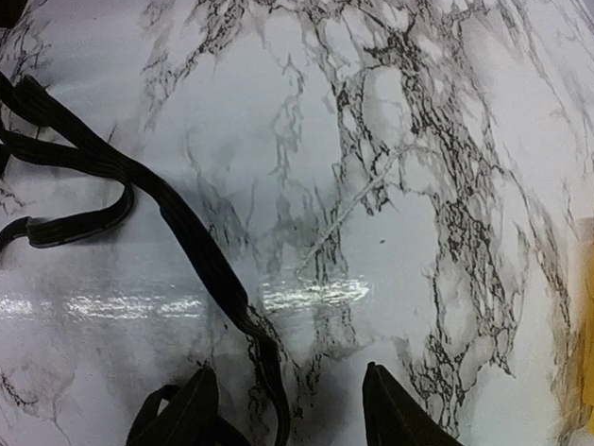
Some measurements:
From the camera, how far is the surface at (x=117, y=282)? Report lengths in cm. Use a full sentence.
The surface at (x=117, y=282) has a depth from the camera of 9.8 cm.

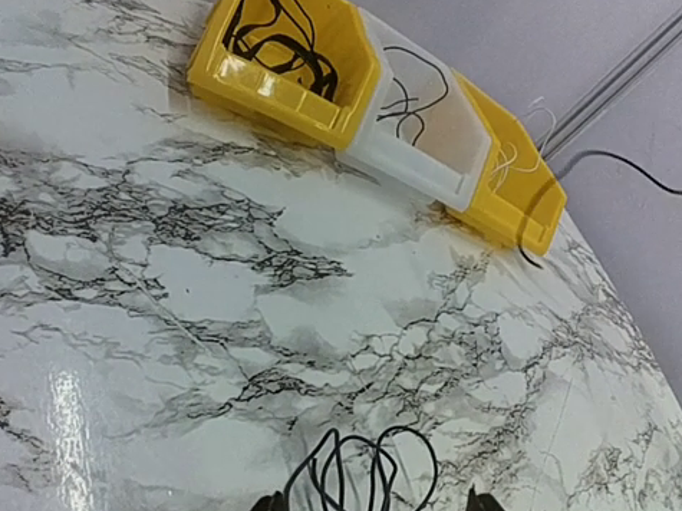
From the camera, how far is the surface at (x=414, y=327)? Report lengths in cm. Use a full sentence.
The surface at (x=414, y=327) has a depth from the camera of 30.0 cm.

